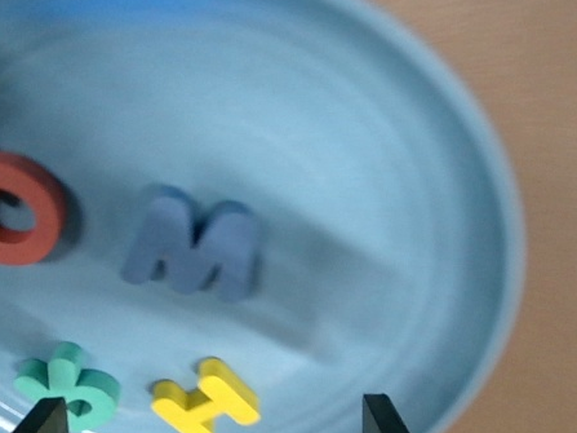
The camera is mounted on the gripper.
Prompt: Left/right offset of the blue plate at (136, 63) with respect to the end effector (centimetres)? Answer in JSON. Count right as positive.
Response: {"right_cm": -1.8}

